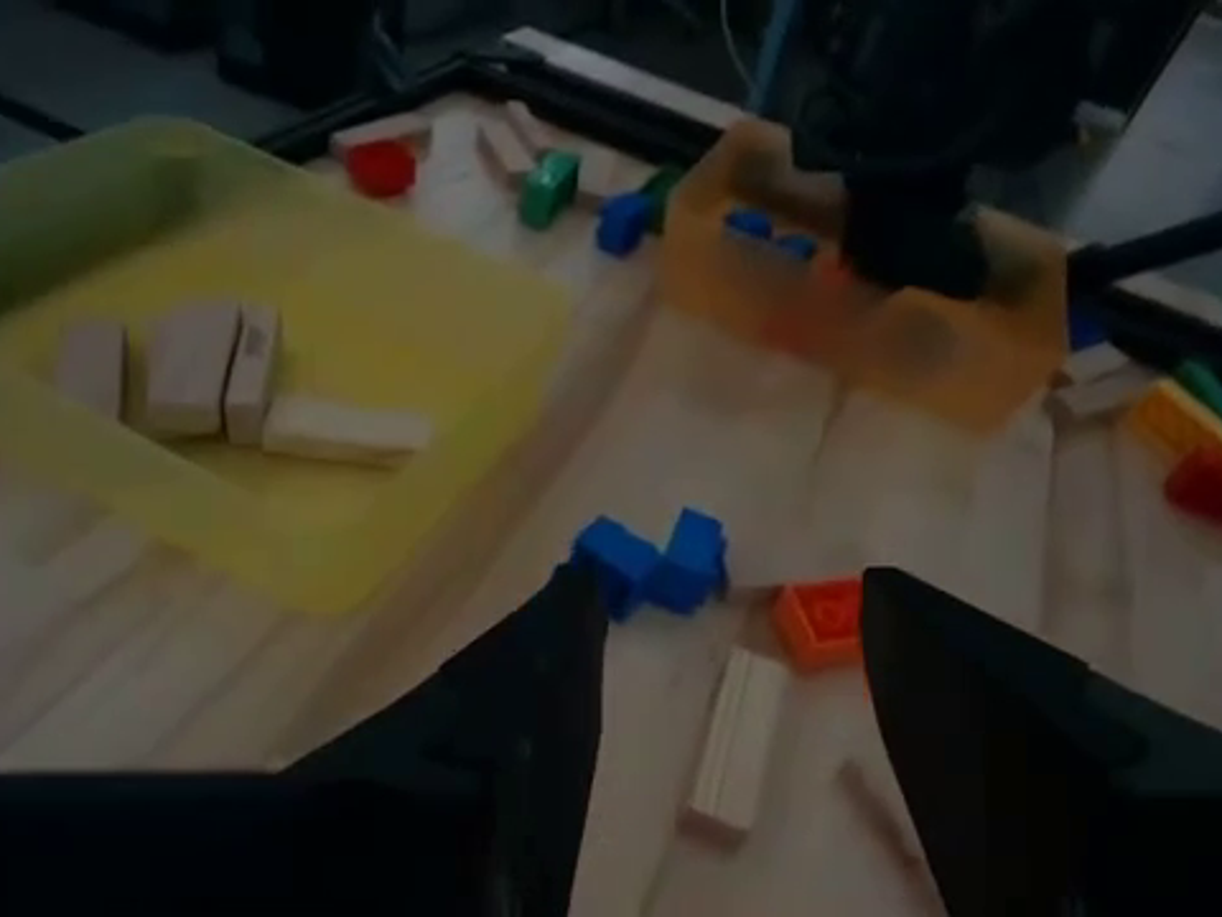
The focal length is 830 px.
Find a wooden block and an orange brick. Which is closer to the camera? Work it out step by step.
Wooden block: pixel (737, 739), depth ≈ 31.0 cm
Orange brick: pixel (818, 620), depth ≈ 35.2 cm
Depths: 31.0 < 35.2
Closer: wooden block
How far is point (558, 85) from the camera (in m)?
0.719
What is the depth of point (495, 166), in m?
0.611
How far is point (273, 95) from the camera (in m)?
2.404
